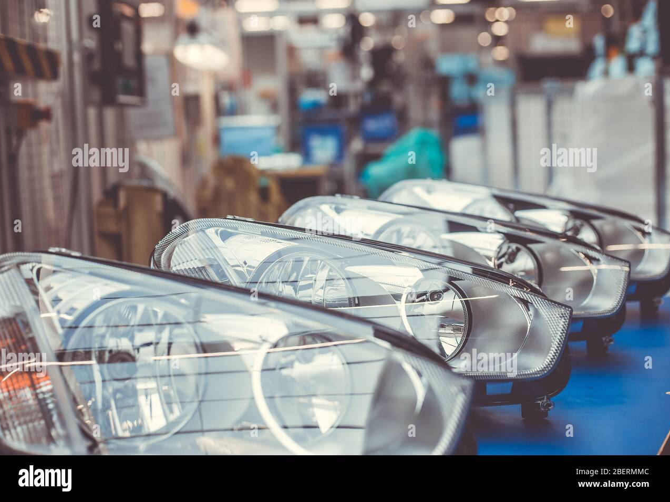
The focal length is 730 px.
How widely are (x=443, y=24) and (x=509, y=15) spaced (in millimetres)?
959

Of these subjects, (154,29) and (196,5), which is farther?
(196,5)

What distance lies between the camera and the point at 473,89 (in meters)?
9.82

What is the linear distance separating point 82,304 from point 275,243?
389mm

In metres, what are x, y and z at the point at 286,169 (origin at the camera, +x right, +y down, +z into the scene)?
(-0.51, -0.84, 7.59)

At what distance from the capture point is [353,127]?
966cm

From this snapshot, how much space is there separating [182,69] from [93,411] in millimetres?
6682

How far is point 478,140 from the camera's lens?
835 cm

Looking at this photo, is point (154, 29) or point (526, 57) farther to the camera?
point (526, 57)

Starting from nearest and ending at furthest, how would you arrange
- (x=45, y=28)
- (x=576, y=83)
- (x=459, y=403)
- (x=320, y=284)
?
(x=459, y=403) → (x=320, y=284) → (x=45, y=28) → (x=576, y=83)

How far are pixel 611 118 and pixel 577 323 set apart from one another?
3106 mm

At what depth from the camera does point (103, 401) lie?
1012 millimetres

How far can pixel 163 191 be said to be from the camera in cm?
331

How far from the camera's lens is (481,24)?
10871mm

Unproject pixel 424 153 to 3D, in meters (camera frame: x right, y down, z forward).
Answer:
(0.78, -0.85, 6.39)

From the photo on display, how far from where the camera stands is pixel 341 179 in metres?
9.23

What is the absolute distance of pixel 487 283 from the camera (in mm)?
1285

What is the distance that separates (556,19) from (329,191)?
4452mm

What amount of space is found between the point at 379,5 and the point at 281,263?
27.6ft

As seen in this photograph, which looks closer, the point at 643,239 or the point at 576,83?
the point at 643,239

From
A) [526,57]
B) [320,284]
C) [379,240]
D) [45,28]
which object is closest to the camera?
[320,284]

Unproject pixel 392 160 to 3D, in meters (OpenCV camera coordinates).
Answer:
(0.51, -0.81, 6.58)

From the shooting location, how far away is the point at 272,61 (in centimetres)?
1041
